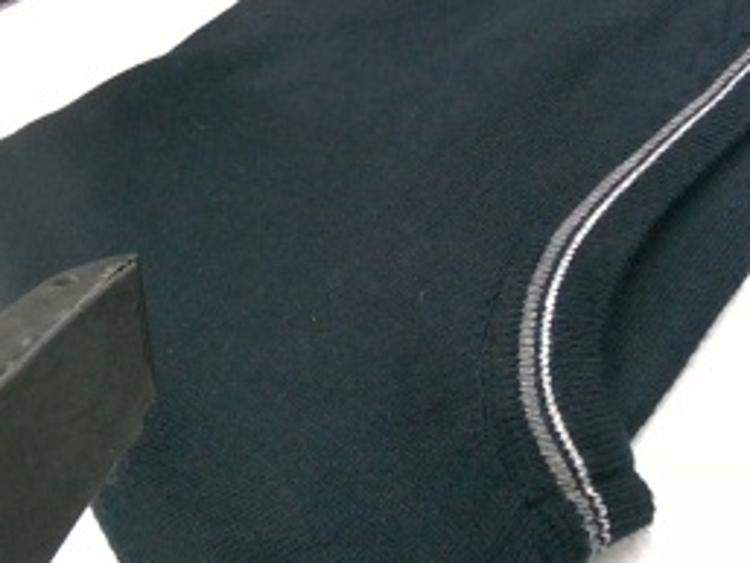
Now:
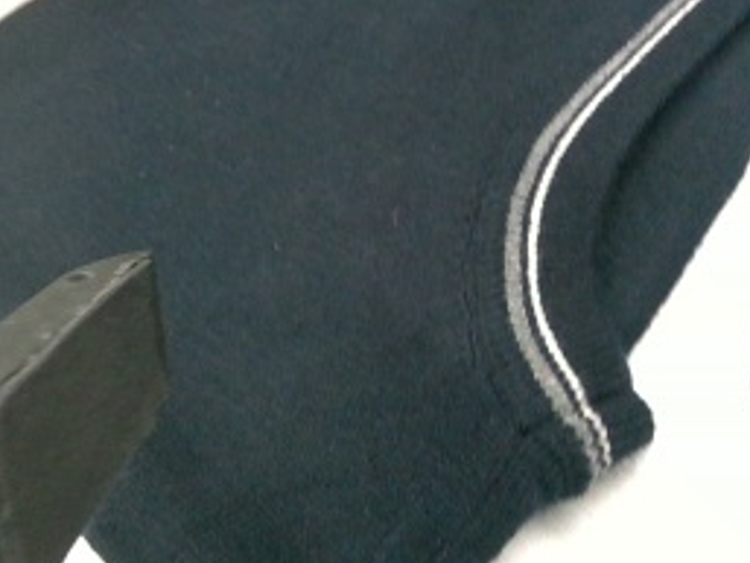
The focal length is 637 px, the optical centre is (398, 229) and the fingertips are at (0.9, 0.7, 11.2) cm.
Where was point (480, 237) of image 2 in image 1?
[498, 321]
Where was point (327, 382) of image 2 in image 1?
[352, 446]
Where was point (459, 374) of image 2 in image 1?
[472, 447]
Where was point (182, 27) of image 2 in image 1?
[239, 110]
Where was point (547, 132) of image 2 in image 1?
[565, 225]
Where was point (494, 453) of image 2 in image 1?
[501, 523]
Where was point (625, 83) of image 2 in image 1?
[640, 181]
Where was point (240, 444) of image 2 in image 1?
[271, 499]
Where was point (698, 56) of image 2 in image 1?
[710, 159]
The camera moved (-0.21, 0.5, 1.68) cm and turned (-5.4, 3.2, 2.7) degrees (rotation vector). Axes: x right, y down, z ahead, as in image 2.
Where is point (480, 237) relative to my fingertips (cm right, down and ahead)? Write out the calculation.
Same point in image 1: (498, 321)
Lens distortion: small
With the camera's turn undone = (498, 321) rotated by (5.4, -3.2, -2.7) degrees = (464, 256)
Parallax in y = 256 - 237 = 19 px
Pixels from centre = 256 - 229 = 27 px
Depth = (focal length · move down - pixels from centre · move ahead) / parallax = (637 · 0.5 - 27 · 1.68) / 19 = (318.5 - 45.36) / 19 = 273.14 / 19 = 14.4 cm
Right of the camera = (x - centre x) · depth / focal length = (480 - 398) · 14.4 / 637 = 1.9 cm
Down from the camera = (y - centre y) · depth / focal length = (237 - 229) · 14.4 / 637 = 0.2 cm
Offset = (right, down, depth) - fingertips = (1.9, 0.2, 14.4) - (0.9, 0.7, 11.2) = (1.0, -0.5, 3.2) cm
Between the fingers? no
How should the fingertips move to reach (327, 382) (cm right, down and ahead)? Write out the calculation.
Same point in image 1: (352, 446)
Lens distortion: small
With the camera's turn undone = (352, 446) rotated by (5.4, -3.2, -2.7) degrees = (326, 385)
Parallax in y = 385 - 382 = 3 px, too small to triangulate
Depth by eye ≈ 14.4 cm
Right of the camera = (x - centre x) · depth / focal length = (327 - 398) · 14.4 / 637 = -1.6 cm
Down from the camera = (y - centre y) · depth / focal length = (382 - 229) · 14.4 / 637 = 3.5 cm
Offset = (right, down, depth) - fingertips = (-1.6, 3.5, 14.4) - (0.9, 0.7, 11.2) = (-2.5, 2.8, 3.2) cm
Between the fingers? no
